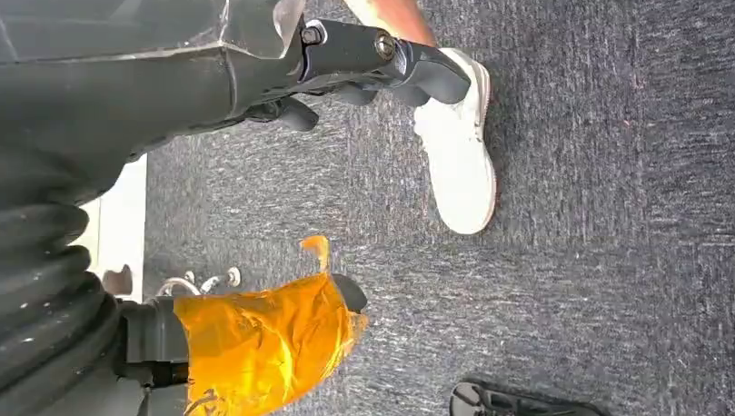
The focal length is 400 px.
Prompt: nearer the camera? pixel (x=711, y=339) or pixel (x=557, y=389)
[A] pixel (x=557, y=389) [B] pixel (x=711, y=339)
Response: B

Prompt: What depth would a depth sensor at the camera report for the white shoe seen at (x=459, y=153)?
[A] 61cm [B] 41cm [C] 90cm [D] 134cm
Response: A

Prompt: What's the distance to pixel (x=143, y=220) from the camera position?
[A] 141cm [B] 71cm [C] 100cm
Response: A

